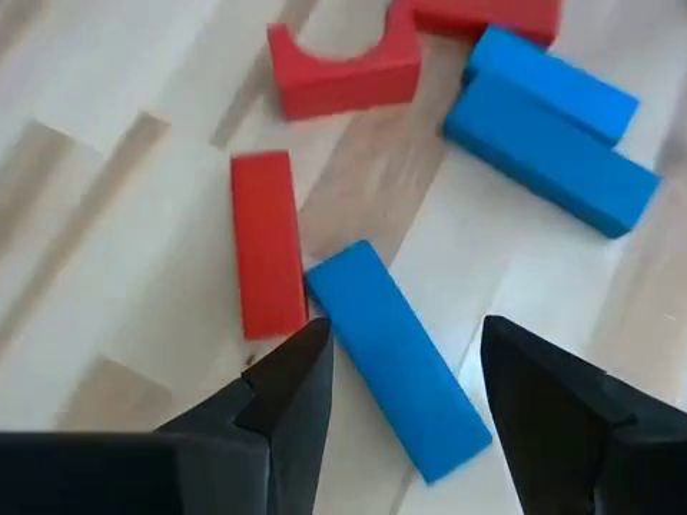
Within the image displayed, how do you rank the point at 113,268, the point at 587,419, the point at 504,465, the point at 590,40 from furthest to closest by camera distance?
the point at 590,40
the point at 113,268
the point at 504,465
the point at 587,419

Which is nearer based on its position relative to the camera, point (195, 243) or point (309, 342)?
point (309, 342)

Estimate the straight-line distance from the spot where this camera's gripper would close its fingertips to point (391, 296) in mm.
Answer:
68

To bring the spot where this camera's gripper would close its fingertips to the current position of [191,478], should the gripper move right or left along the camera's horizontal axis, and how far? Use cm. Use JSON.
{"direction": "left", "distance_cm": 3.0}

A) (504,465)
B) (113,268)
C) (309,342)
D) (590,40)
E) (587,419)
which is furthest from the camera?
(590,40)

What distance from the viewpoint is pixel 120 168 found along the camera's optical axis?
0.208 meters

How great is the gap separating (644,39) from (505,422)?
22.3cm

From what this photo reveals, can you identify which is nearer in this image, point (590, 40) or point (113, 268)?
point (113, 268)

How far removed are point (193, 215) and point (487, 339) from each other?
0.142m

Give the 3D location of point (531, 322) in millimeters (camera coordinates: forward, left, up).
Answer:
(187, -78, -27)

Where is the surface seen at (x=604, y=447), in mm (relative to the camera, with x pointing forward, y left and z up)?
(61, -36, -26)

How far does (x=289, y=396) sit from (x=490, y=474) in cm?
13.6

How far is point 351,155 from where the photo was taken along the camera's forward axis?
208 millimetres

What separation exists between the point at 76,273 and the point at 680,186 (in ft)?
0.873

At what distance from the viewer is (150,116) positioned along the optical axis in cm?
21.5

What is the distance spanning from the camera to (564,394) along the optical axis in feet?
0.231

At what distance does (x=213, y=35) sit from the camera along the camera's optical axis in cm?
22.5

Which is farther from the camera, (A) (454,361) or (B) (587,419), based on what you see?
(A) (454,361)

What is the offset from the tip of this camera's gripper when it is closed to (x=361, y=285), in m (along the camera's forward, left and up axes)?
(0.070, 0.008, 0.009)

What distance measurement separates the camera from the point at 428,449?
0.162 meters

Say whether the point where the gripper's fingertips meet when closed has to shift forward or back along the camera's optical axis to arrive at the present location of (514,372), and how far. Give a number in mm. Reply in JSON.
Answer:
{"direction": "back", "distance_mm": 20}

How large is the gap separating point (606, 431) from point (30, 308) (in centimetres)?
21.0

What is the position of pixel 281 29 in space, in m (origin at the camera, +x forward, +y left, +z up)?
(0.191, 0.025, 0.094)

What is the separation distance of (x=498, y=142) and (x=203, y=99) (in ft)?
0.440

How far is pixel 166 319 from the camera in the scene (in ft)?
0.626

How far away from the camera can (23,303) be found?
19.4cm

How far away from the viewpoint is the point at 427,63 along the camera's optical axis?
0.721ft
